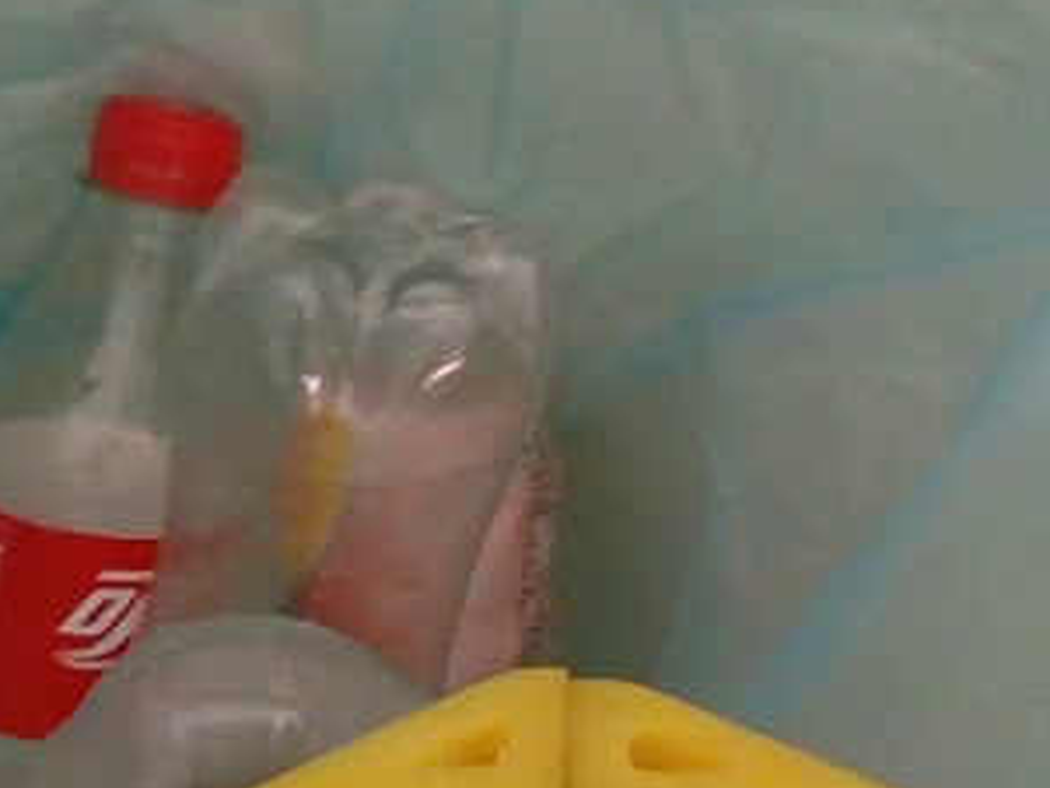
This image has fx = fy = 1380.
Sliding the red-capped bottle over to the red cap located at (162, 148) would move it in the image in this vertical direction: up.
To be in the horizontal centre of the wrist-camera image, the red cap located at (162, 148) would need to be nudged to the right.
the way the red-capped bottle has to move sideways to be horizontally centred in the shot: right.
